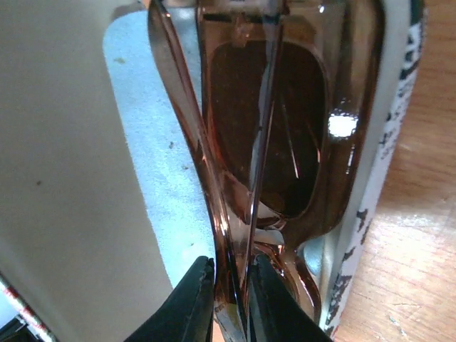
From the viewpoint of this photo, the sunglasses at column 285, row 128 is 4 inches away.
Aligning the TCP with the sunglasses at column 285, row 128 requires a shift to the right.
